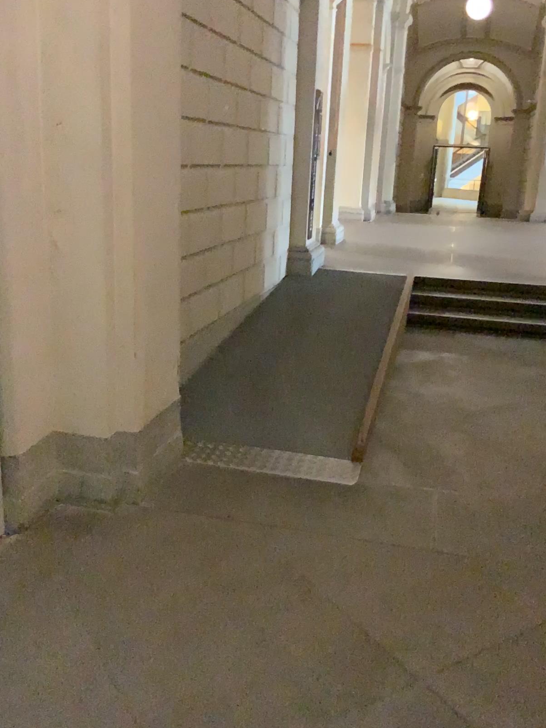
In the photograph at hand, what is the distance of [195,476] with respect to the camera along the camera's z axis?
12.1ft

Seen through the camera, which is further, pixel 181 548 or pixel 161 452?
pixel 161 452

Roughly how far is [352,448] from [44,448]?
164 cm

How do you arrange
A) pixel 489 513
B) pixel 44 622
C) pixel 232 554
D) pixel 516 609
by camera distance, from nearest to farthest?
pixel 44 622
pixel 516 609
pixel 232 554
pixel 489 513

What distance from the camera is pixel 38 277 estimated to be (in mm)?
3022

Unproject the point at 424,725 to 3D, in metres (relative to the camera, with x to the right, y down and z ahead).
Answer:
(0.44, 1.05, 2.13)

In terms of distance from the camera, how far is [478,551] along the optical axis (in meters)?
3.06

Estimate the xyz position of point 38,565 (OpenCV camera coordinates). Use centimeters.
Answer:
(-90, 77, 281)

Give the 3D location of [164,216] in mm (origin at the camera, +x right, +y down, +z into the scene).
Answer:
(-483, -658, 3231)

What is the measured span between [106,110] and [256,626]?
2.04 metres

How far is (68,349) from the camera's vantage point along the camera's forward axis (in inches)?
123

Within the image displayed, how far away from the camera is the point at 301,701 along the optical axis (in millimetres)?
2198

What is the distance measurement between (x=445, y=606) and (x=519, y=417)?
7.50 feet

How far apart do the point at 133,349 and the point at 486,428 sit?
2.31m

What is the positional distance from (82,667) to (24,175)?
1.81 m

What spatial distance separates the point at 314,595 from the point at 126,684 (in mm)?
773

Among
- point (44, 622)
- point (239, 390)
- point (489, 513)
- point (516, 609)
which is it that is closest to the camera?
point (44, 622)

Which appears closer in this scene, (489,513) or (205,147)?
(489,513)

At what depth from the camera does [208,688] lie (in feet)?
7.35

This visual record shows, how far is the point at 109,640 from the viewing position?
2.42 meters

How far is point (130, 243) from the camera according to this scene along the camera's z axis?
123 inches

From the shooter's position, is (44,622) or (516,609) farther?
(516,609)

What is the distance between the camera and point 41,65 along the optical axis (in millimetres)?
2802
